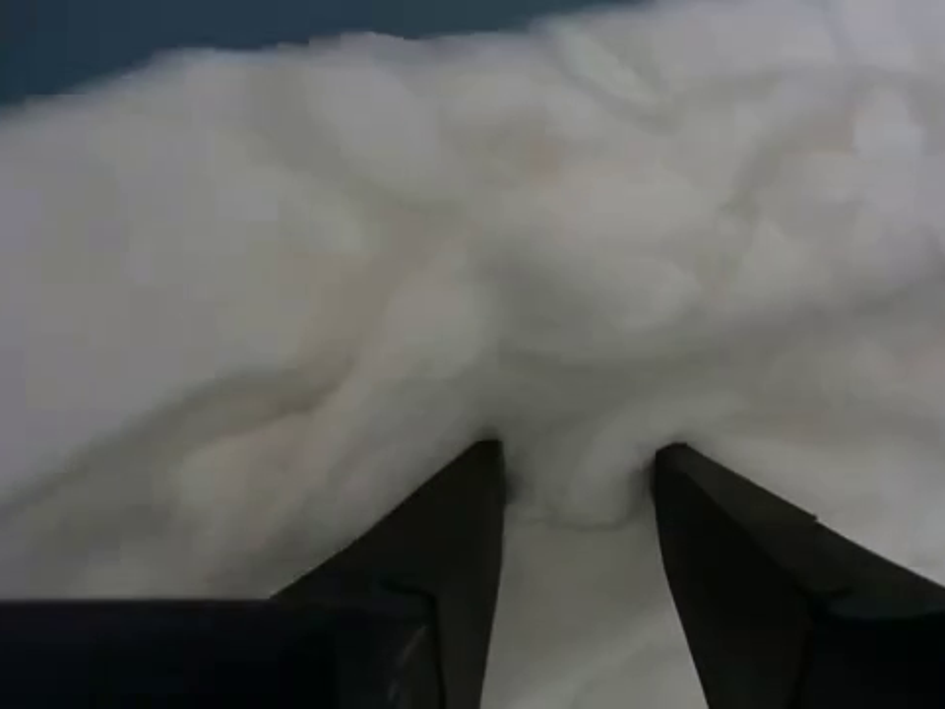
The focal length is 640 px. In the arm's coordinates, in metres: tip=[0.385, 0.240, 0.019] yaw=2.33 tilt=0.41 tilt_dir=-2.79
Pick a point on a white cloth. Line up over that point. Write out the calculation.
White cloth: at (577, 426)
Going straight down, the gripper lands at: (590, 470)
Gap right in the image ≈ -0.002 m
Gap up in the image ≈ 0.008 m
Image right, in the arm's axes = (cos(yaw), sin(yaw)) = (cos(2.33), sin(2.33)) = (-0.688, 0.725)
Image up, in the arm's axes = (-sin(yaw), cos(yaw)) = (-0.725, -0.688)
Move = gap right · image right + gap up · image up = -0.002 · (-0.688, 0.725) + 0.008 · (-0.725, -0.688) = (-0.004, -0.007) m
New position = tip + move = (0.385, 0.240) + (-0.004, -0.007) = (0.381, 0.233) m
Length of the move = √((-0.004)² + (-0.007)²) = 0.008 m
Already lined up (within 0.02 m)? 0.008 < 0.02, so yes
